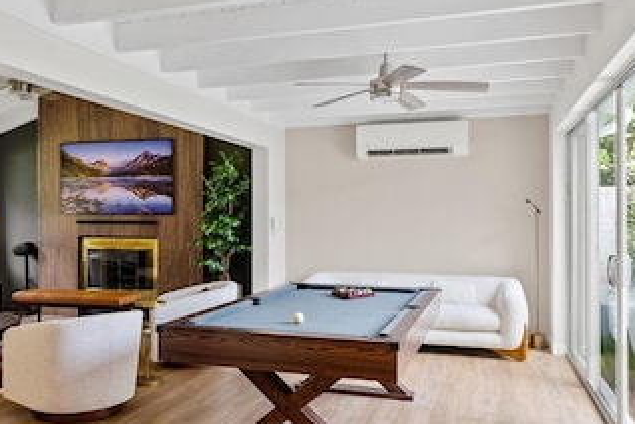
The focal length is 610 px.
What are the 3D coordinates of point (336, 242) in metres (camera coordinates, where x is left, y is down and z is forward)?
(-0.21, 0.36, 7.19)

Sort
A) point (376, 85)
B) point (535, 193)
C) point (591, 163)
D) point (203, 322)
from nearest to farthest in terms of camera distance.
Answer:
point (203, 322) → point (376, 85) → point (591, 163) → point (535, 193)

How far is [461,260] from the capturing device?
683 centimetres

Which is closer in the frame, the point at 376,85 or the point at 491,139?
the point at 376,85

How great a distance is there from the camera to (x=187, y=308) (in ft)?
14.9

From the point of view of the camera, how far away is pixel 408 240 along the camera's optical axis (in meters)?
6.97

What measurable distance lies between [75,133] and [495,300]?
5.51 meters

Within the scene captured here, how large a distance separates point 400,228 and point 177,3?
439cm

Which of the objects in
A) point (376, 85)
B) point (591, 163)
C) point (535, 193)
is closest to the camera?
point (376, 85)

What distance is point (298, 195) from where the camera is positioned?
24.0ft

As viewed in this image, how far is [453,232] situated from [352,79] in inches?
93.1

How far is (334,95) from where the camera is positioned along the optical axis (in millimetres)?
5678

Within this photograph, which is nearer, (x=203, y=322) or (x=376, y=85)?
(x=203, y=322)

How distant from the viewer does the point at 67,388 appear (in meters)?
3.68

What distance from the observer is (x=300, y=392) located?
3.31m

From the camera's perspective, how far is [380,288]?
16.2 ft

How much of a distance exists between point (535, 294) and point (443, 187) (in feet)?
4.83

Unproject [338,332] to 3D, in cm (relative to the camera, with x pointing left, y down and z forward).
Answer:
(-10, 60, 301)

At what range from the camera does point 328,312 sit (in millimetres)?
3796

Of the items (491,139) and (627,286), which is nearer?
(627,286)

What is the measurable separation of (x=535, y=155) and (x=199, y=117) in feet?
11.9

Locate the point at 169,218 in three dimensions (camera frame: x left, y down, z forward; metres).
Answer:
(1.83, 0.08, 7.46)

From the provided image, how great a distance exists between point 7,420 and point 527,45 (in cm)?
427
